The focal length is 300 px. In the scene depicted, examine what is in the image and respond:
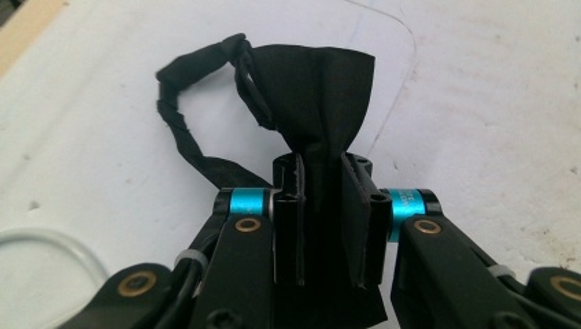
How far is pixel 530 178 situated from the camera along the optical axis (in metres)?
0.130

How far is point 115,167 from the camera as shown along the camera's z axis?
16.6cm

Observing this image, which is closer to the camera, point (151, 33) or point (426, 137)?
point (426, 137)

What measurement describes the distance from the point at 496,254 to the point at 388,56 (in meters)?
0.108

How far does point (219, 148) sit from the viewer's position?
0.159 metres

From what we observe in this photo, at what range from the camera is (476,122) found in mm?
142

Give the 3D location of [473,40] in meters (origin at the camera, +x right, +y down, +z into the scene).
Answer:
(0.096, -0.065, 0.155)

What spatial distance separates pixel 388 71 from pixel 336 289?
0.117m

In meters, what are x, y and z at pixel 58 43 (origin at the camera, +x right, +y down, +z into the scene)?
(-0.161, -0.084, 0.204)

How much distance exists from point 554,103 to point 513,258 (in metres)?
0.076

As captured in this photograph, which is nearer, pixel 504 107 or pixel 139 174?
pixel 504 107

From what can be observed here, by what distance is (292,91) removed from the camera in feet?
0.288

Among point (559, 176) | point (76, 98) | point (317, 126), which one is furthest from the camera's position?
point (76, 98)

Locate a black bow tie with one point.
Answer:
(311,96)

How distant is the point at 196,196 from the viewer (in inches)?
6.03

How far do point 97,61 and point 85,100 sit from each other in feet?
0.096

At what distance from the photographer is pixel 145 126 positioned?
0.563 feet

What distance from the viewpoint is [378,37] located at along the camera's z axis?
0.539ft
